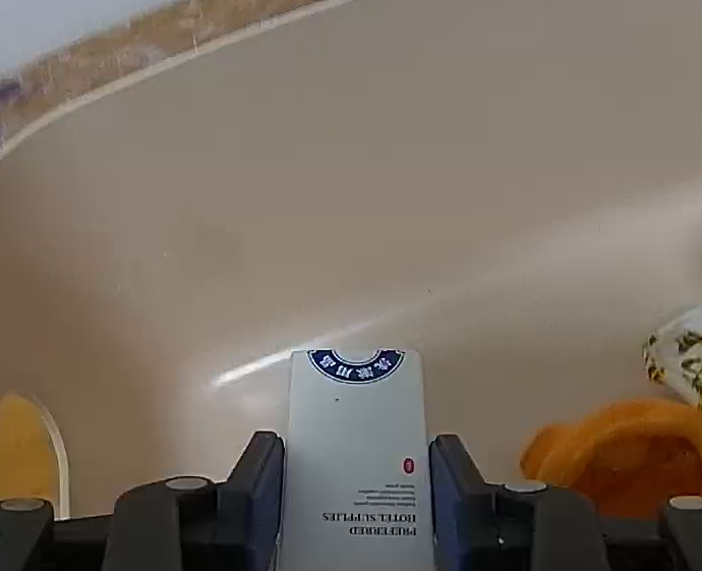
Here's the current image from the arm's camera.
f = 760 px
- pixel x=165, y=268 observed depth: 0.231 m
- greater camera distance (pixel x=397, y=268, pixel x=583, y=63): Pixel x=397, y=268
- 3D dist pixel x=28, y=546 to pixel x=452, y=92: 0.174 m
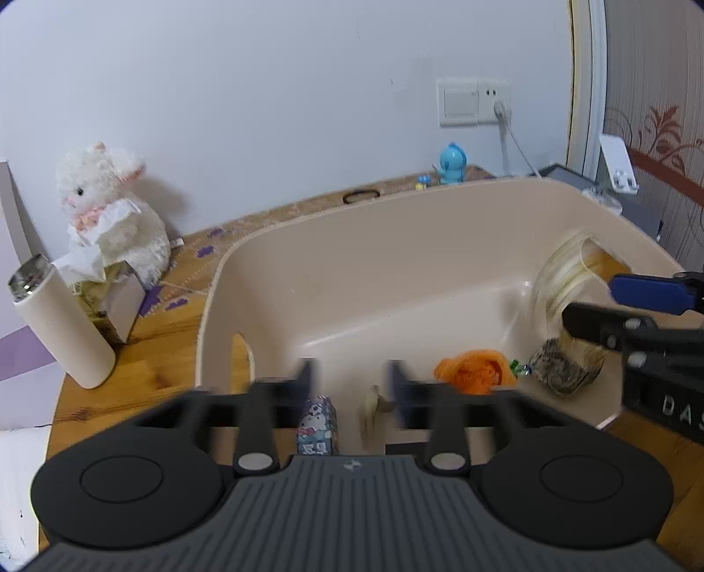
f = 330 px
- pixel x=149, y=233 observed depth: 0.407 m
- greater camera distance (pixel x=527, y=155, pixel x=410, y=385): Pixel x=527, y=155
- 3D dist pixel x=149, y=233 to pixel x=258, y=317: 0.294 m
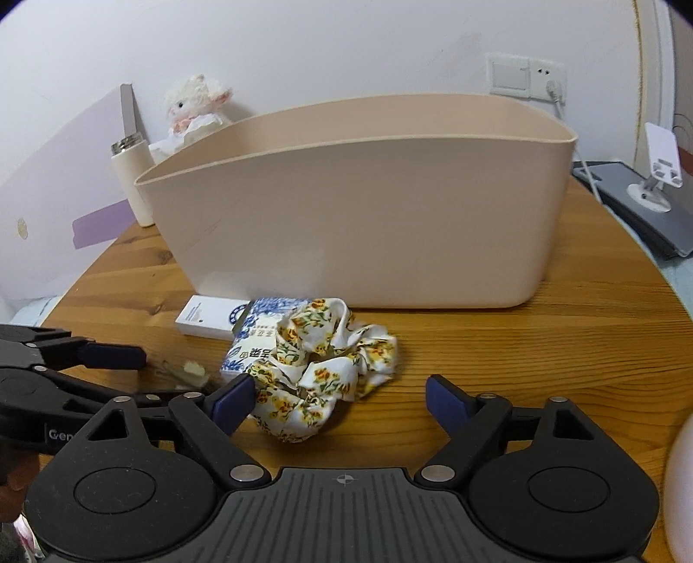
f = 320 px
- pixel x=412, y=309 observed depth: 0.213 m
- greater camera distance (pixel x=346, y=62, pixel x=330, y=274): Pixel x=346, y=62
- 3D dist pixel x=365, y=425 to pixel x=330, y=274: 0.090 m
